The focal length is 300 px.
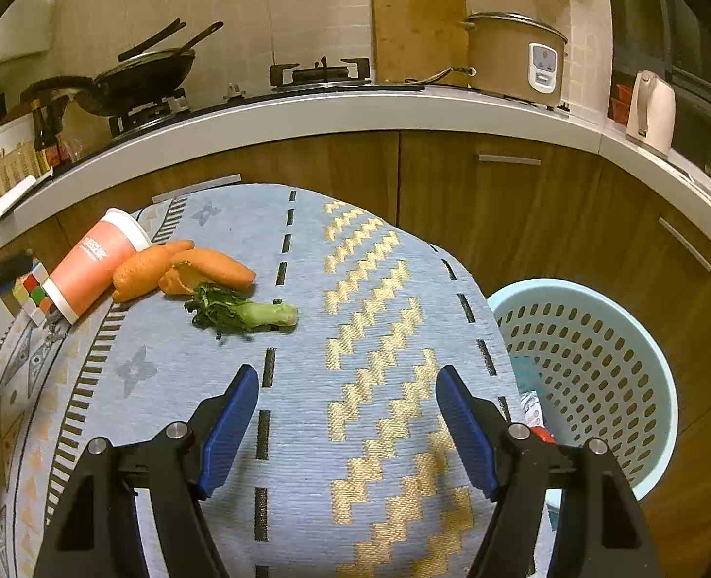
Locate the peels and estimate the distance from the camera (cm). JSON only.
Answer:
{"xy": [181, 273], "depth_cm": 19.4}

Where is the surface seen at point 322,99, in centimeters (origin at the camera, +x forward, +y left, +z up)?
(32.0, 4.0, 23.8)

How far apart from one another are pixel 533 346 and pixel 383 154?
33.9 centimetres

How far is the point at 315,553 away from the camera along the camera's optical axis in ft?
0.29

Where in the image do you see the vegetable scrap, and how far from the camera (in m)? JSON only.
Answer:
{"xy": [249, 314], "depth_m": 0.174}

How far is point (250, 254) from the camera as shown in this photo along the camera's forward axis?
9.48 inches

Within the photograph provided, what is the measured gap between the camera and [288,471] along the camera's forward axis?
11.6cm

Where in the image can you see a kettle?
(650,113)

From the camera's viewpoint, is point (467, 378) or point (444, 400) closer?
point (444, 400)

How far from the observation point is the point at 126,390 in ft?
0.48

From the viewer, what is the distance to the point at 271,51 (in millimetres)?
653

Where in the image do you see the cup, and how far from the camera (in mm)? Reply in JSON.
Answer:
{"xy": [93, 268], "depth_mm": 195}

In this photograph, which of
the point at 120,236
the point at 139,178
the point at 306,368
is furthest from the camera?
the point at 139,178

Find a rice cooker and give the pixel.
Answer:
[516, 54]

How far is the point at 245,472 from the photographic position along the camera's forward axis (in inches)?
4.52

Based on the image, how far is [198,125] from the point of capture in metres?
0.30

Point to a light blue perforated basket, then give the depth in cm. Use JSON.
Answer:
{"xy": [589, 370], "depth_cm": 30.5}

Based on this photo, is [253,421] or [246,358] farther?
[246,358]

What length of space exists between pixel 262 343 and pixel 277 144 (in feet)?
0.96

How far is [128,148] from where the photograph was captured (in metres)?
0.29

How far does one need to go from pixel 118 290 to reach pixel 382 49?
0.91 meters

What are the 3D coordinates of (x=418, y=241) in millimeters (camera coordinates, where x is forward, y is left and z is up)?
(245, -53, 40)

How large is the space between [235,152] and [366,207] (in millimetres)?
212
